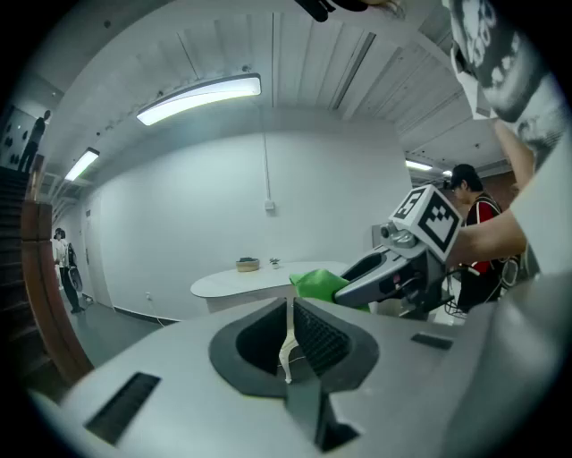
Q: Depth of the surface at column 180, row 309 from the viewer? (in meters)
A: Roughly 1.217 m
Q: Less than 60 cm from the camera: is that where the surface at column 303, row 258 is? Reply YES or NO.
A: NO
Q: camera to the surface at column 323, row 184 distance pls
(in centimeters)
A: Roughly 136.1 cm
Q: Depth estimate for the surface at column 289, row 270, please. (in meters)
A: Roughly 1.043 m
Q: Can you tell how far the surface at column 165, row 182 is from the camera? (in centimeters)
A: Roughly 125.8 cm
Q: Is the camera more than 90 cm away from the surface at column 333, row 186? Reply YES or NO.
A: YES
